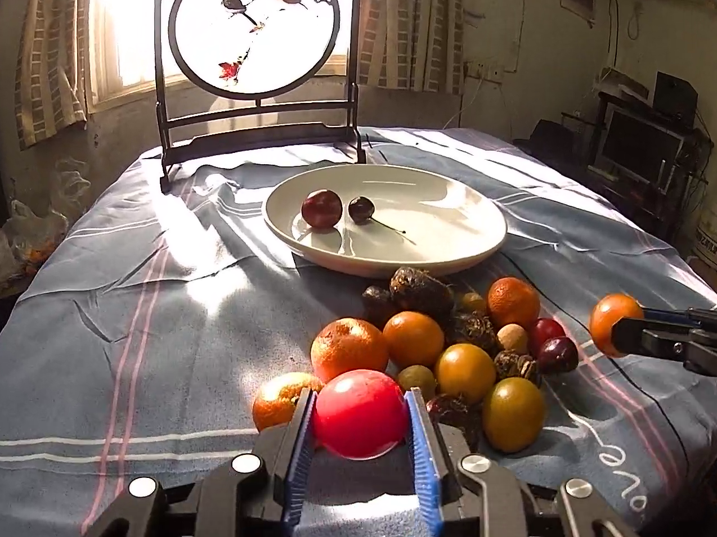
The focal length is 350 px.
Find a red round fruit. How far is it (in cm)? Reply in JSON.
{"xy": [359, 414], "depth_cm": 10.4}
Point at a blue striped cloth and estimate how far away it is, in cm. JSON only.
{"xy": [110, 338], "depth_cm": 22.6}
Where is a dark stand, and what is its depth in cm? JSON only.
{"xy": [256, 29], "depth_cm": 41.6}
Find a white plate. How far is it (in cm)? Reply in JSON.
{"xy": [469, 225], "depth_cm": 37.5}
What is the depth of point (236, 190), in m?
0.453
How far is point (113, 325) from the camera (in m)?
0.237
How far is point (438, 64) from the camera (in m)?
0.985
